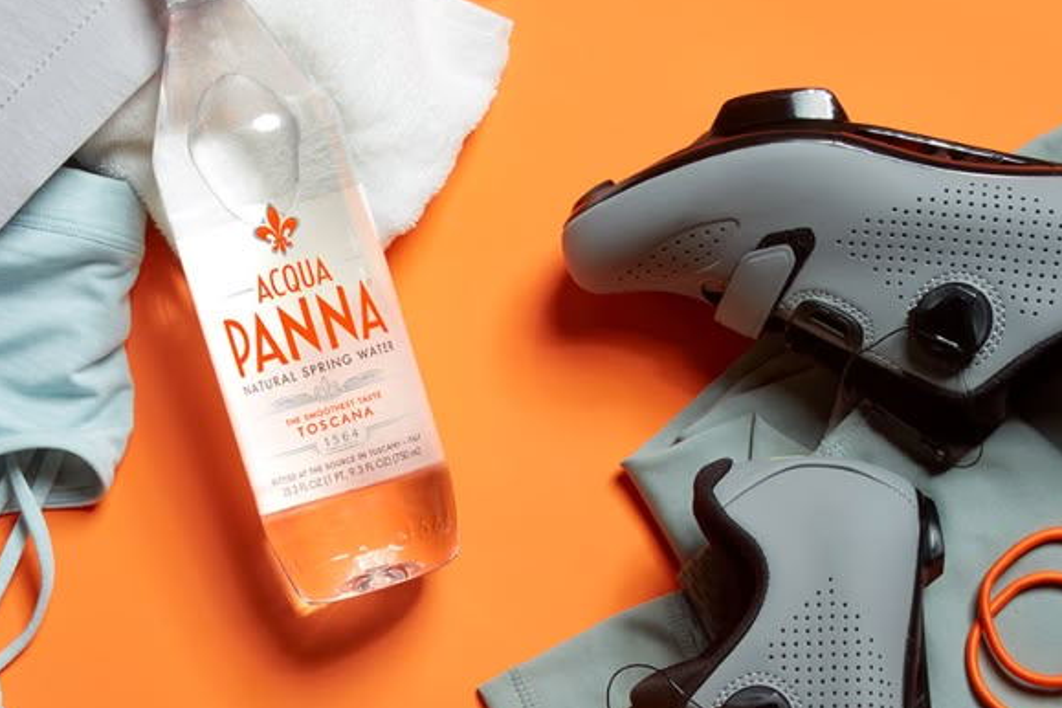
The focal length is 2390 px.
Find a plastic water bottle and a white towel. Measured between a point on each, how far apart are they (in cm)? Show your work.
Plastic water bottle: at (292, 288), depth: about 89.5 cm
White towel: at (358, 55), depth: about 90.3 cm
Gap in the image plane: about 9.2 cm
Depth gap = 90.3 - 89.5 = 0.8 cm
Distance = sqrt(gap in the image plane^2 + depth gap^2) = sqrt(9.2^2 + 0.8^2) = 9.2 cm
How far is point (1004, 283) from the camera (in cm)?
89.2
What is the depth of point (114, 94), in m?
0.901
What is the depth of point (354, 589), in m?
0.942
